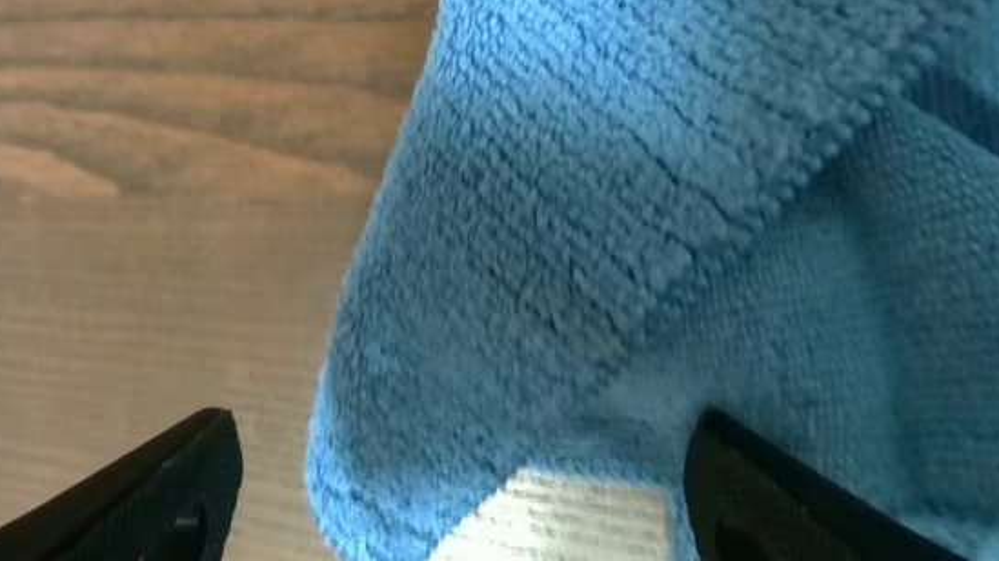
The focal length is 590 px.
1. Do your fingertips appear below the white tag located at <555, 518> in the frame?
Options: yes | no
no
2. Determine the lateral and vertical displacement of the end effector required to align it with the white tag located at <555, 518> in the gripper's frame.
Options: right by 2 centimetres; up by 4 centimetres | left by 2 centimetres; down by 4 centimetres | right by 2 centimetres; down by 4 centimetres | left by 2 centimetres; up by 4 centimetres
right by 2 centimetres; down by 4 centimetres
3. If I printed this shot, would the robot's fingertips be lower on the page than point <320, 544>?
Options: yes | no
no
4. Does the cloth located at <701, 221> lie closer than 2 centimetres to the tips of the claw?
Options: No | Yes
No
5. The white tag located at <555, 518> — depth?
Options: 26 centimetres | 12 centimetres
12 centimetres
